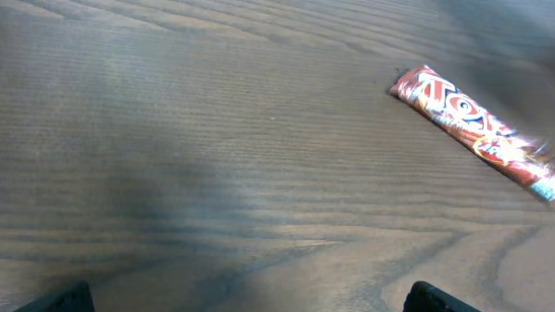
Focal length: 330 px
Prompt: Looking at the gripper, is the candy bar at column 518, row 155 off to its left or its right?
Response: I'm going with right.

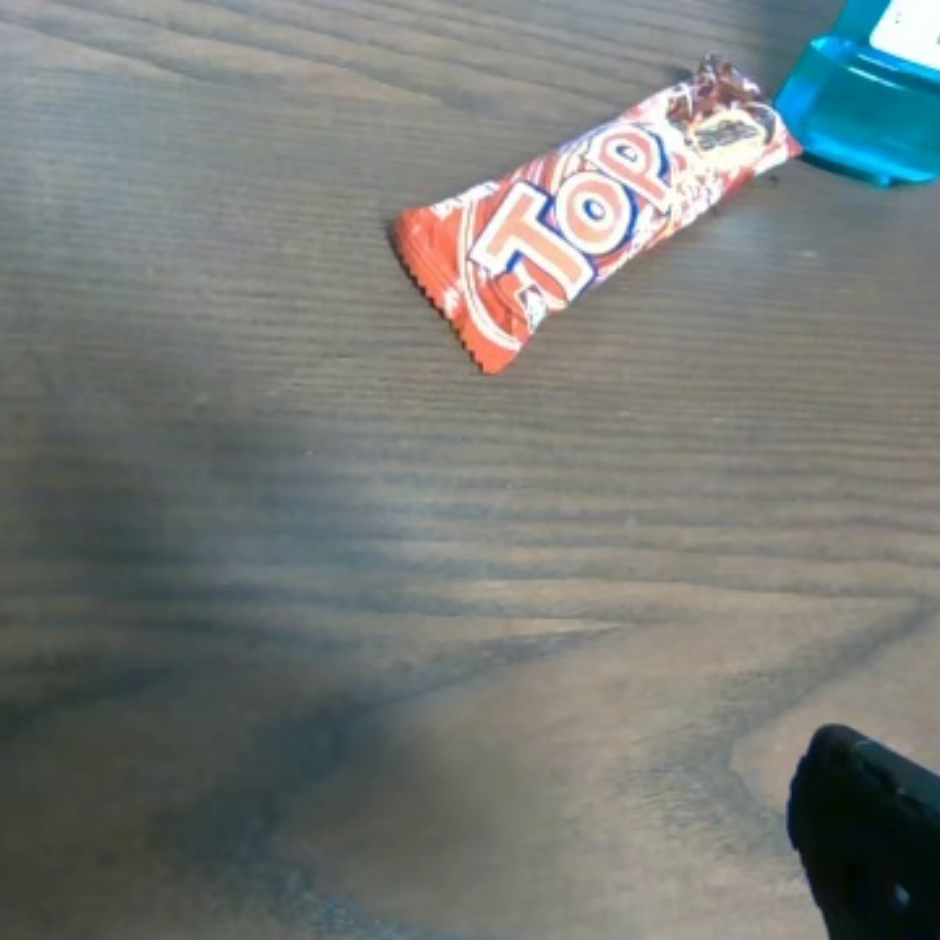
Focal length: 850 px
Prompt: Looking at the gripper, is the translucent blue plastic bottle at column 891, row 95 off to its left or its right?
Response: I'm going with right.

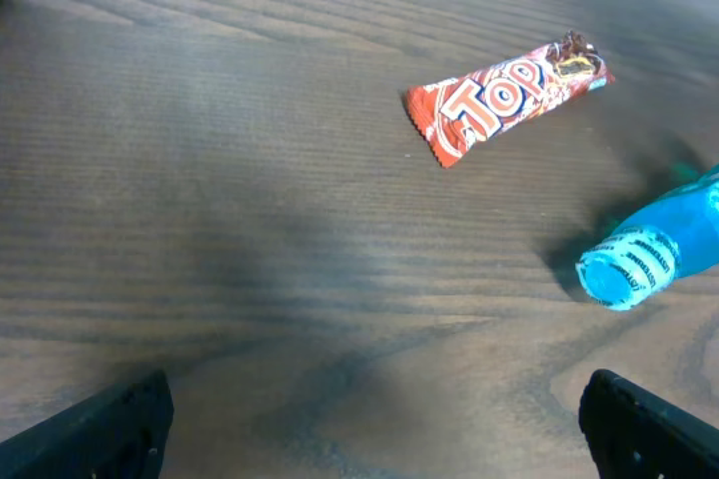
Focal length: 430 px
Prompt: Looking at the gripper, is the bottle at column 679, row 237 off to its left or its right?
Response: I'm going with right.

